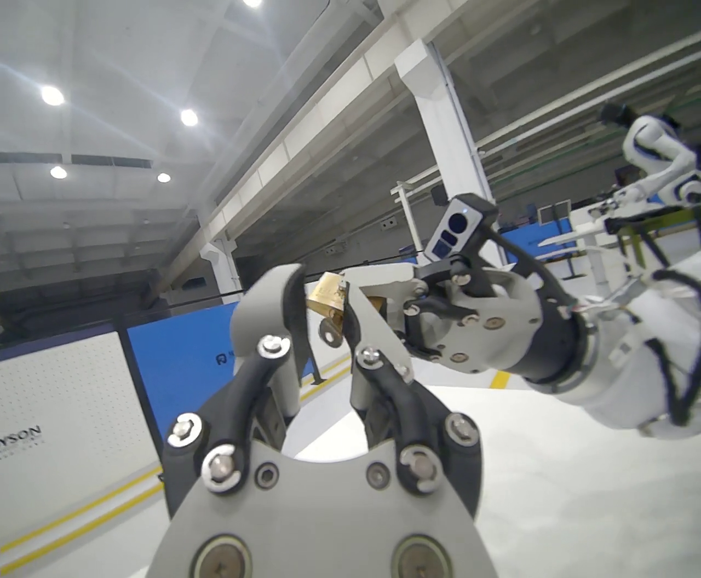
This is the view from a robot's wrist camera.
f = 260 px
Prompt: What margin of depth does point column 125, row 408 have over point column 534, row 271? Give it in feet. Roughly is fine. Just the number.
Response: 5

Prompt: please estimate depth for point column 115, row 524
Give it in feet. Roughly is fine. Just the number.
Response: 4

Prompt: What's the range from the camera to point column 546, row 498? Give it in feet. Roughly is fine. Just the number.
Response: 1

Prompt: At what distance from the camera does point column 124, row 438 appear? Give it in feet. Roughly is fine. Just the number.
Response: 5

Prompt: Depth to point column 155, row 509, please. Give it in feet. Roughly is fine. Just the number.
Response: 4

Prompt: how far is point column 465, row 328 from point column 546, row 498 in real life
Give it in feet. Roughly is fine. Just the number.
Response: 1

